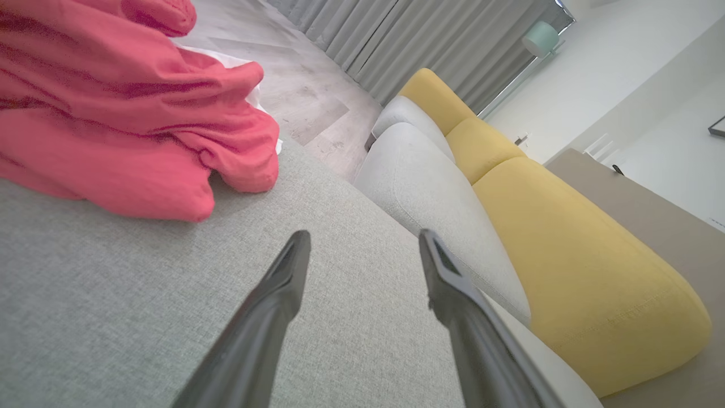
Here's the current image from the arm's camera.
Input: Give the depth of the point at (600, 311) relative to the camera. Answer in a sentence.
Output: From where the picture was taken, the point at (600, 311) is about 26.9 inches away.
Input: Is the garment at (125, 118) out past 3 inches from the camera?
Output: yes
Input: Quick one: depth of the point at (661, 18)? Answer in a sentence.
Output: The depth at the point at (661, 18) is 66.2 inches.
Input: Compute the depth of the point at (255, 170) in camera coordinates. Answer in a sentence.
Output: The distance between the camera and the point at (255, 170) comes out to 8.9 inches.
